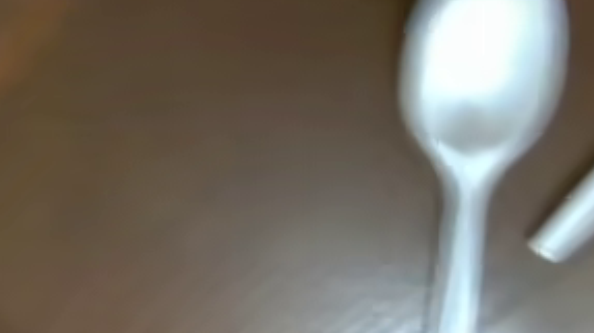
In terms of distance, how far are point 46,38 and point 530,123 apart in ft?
0.478

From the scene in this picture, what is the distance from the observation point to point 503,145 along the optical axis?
0.656 feet

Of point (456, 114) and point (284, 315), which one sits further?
point (284, 315)

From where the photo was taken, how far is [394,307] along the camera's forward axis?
8.56 inches

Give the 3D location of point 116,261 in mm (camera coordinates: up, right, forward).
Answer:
(-32, -60, 217)

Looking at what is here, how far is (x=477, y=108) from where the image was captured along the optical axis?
7.76 inches

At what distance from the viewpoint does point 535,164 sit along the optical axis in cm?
20.6

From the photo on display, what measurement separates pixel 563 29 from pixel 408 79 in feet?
0.145

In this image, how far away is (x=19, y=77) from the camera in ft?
0.674

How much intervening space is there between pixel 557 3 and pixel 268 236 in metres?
0.106

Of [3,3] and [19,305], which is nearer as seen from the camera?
[3,3]

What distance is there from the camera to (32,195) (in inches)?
8.39

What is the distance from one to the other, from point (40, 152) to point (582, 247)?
171mm

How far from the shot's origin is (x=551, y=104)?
203mm

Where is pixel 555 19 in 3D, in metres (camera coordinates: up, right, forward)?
(0.040, 0.071, 0.197)

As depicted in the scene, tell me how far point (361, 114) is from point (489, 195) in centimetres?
4.6

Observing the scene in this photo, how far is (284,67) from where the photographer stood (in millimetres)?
203

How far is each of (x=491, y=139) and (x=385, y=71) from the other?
1.41 inches

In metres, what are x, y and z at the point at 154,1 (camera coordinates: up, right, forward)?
(0.048, -0.042, 0.200)

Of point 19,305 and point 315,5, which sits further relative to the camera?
point 19,305

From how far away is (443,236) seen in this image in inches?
8.31
